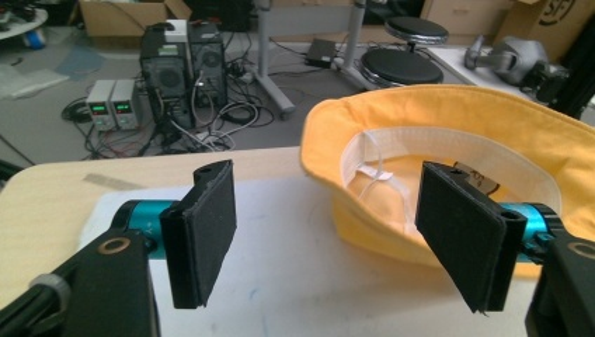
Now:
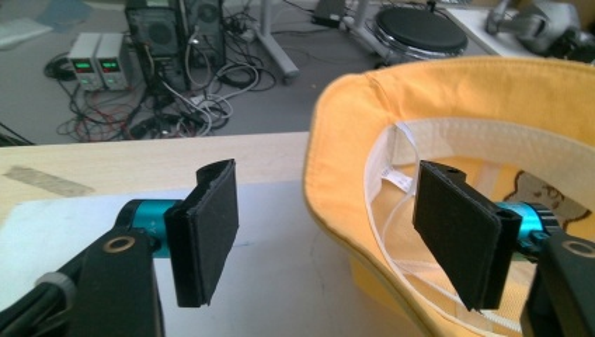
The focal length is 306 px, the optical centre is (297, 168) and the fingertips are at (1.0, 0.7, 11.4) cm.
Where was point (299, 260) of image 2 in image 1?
[300, 227]
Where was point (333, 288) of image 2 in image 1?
[324, 242]
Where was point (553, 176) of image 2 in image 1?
[475, 163]
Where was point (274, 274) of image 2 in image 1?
[281, 236]
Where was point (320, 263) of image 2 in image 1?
[315, 227]
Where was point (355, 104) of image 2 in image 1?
[334, 118]
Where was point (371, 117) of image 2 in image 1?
[345, 126]
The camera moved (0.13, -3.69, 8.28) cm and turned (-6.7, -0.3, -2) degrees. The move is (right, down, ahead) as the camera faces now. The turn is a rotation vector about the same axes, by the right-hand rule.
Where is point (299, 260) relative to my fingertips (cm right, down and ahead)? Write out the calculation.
Same point in image 1: (300, 227)
Lens distortion: small
Corrected for the turn = (300, 227) rotated by (6.7, 0.3, 2) degrees = (300, 191)
Shift in y = 191 - 260 = -69 px
Pixels from centre = 191 - 168 = 23 px
Depth = (focal length × move down - pixels from centre × move ahead) / shift = (306 × (-3.69) - 23 × 8.28) / (-69) = (-1129.14 - 190.44) / (-69) = -1319.58 / (-69) = 19.1 cm
Right of the camera = (x - centre x) × depth / focal length = (299 - 297) × 19.1 / 306 = 0.1 cm
Down from the camera = (y - centre y) × depth / focal length = (260 - 168) × 19.1 / 306 = 5.7 cm
From the fingertips = (right, down, depth) - fingertips = (0.1, 5.7, 19.1) - (1.0, 0.7, 11.4) = (-0.9, 5.0, 7.7) cm
If I closed now, would that point be between the fingertips? no
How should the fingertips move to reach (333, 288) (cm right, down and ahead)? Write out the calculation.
Same point in image 1: (324, 242)
Lens distortion: small
Corrected for the turn = (324, 242) rotated by (6.7, 0.3, 2) degrees = (323, 206)
Shift in y = 206 - 288 = -82 px
Pixels from centre = 206 - 168 = 38 px
Depth = (focal length × move down - pixels from centre × move ahead) / shift = (306 × (-3.69) - 38 × 8.28) / (-82) = (-1129.14 - 314.64) / (-82) = -1443.78 / (-82) = 17.6 cm
Right of the camera = (x - centre x) × depth / focal length = (333 - 297) × 17.6 / 306 = 2.1 cm
Down from the camera = (y - centre y) × depth / focal length = (288 - 168) × 17.6 / 306 = 6.9 cm
From the fingertips = (right, down, depth) - fingertips = (2.1, 6.9, 17.6) - (1.0, 0.7, 11.4) = (1.1, 6.2, 6.2) cm
If I closed now, would that point be between the fingertips? no
